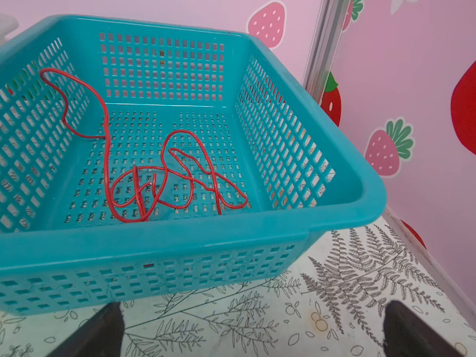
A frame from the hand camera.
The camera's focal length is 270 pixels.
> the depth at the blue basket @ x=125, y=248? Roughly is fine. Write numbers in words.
ten centimetres
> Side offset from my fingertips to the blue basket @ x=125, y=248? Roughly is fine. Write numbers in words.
five centimetres left
